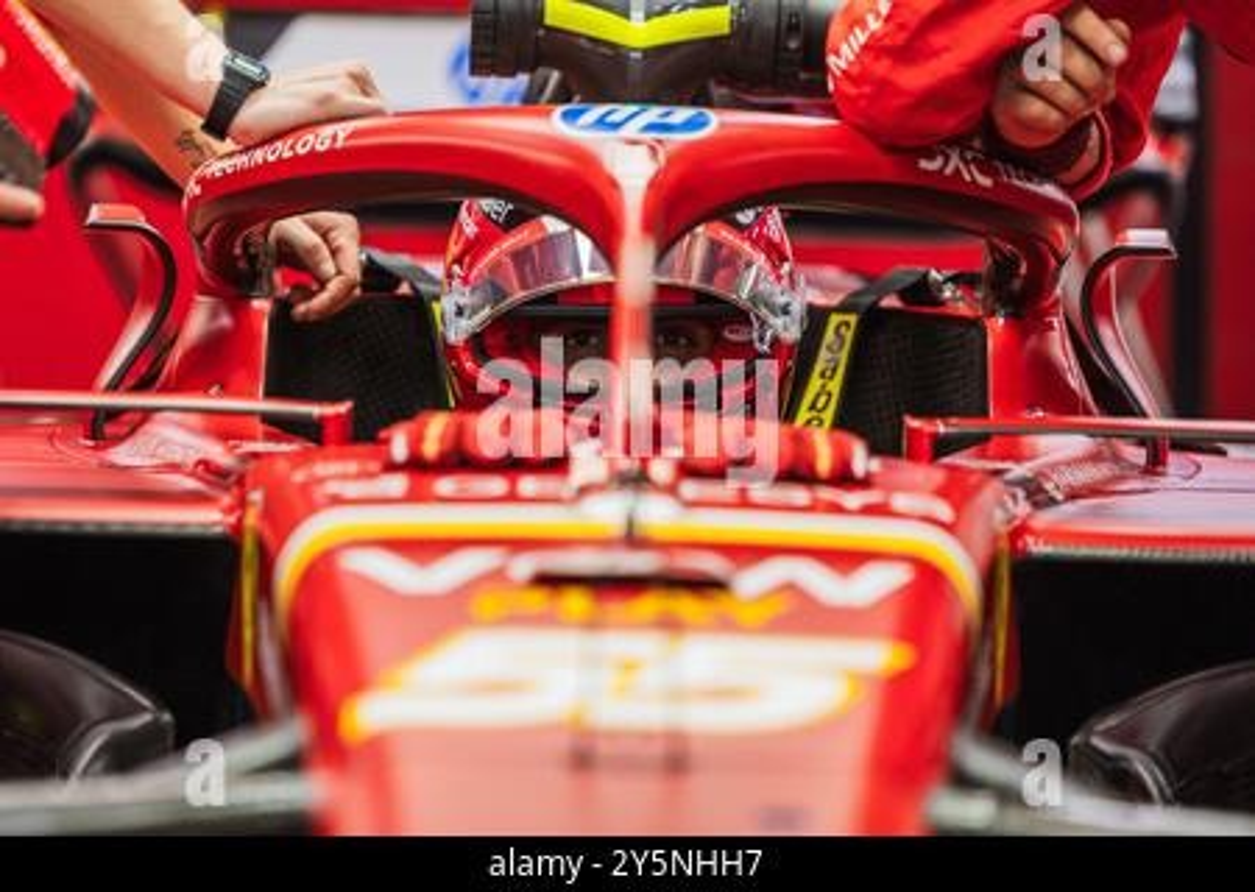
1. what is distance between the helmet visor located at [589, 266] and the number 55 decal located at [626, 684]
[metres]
Just about 0.708 m.
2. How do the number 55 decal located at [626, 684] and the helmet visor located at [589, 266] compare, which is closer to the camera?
The number 55 decal, by the look of it.
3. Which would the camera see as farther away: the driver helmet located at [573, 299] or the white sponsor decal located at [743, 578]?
The driver helmet is the more distant one.
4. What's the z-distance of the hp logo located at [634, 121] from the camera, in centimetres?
That's 202.0 cm.
